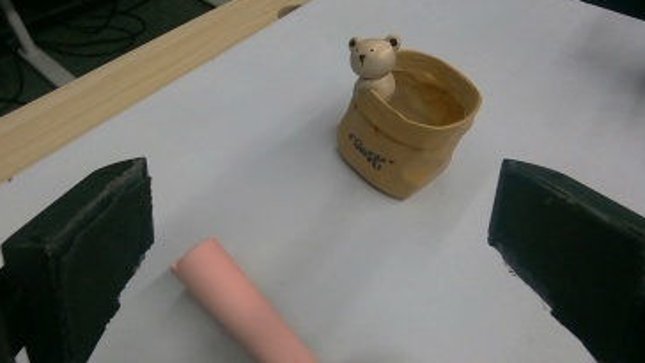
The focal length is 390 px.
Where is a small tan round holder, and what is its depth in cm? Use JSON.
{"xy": [401, 133], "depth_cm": 23.5}
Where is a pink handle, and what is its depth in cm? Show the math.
Location: (208, 270)
Opposite edges: (227, 327), (263, 296)
Apparent size = sqrt((263 - 227)^2 + (327 - 296)^2) = 48 px
Physical size: about 2.4 cm
Depth = focal length * physical size / apparent size = 390 * 2.4 / 48 = 19.5 cm
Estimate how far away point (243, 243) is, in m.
0.256
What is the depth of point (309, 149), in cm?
30.9
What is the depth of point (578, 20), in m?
0.450
